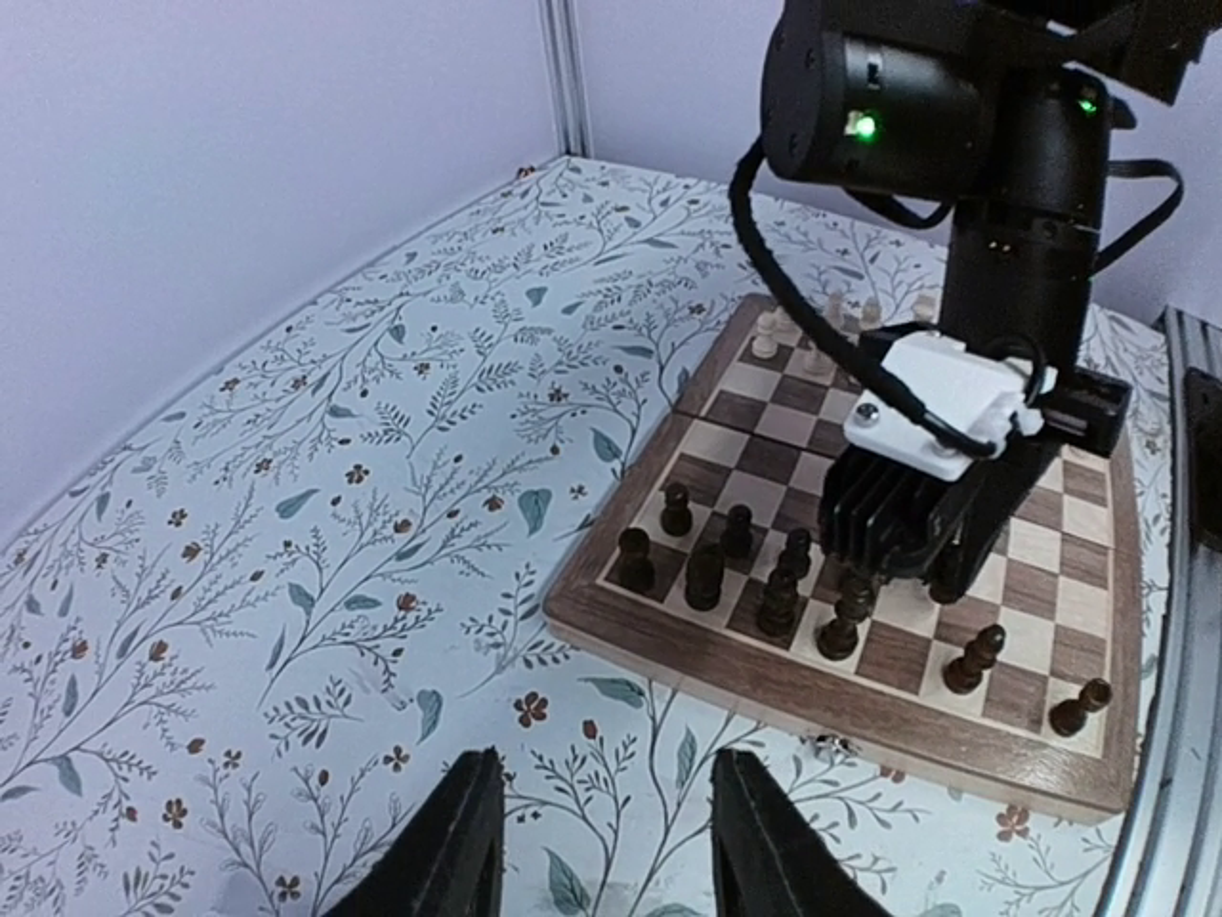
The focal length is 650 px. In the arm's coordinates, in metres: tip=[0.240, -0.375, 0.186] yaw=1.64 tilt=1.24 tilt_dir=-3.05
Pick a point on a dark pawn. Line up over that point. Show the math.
Dark pawn: pixel (965, 673)
Spot straight below the gripper: (638, 895)
Gap right in the image ~ 0.140 m
Gap up in the image ~ 0.069 m
Image right, in the arm's axes = (cos(yaw), sin(yaw)) = (cos(1.64), sin(1.64)) = (-0.069, 0.998)
Image up, in the arm's axes = (-sin(yaw), cos(yaw)) = (-0.998, -0.069)
Move = gap right * image right + gap up * image up = 0.140 * (-0.069, 0.998) + 0.069 * (-0.998, -0.069) = (-0.079, 0.135) m
Goal = tip + move = (0.240, -0.375) + (-0.079, 0.135) = (0.161, -0.240) m
Length of the move = sqrt((-0.079)**2 + 0.135**2) = 0.156 m
Lined up to begin with (within 0.02 m)? 0.156 >= 0.02, so no
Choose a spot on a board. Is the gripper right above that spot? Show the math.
Board: pixel (753, 434)
Spot straight below the gripper: (638, 895)
Gap right in the image ~ 0.072 m
Gap up in the image ~ 0.230 m
Image right, in the arm's axes = (cos(yaw), sin(yaw)) = (cos(1.64), sin(1.64)) = (-0.069, 0.998)
Image up, in the arm's axes = (-sin(yaw), cos(yaw)) = (-0.998, -0.069)
Move = gap right * image right + gap up * image up = 0.072 * (-0.069, 0.998) + 0.230 * (-0.998, -0.069) = (-0.235, 0.056) m
Goal = tip + move = (0.240, -0.375) + (-0.235, 0.056) = (0.005, -0.319) m
Length of the move = sqrt((-0.235)**2 + 0.056**2) = 0.242 m
Lined up (within 0.02 m)? 0.242 >= 0.02, so no
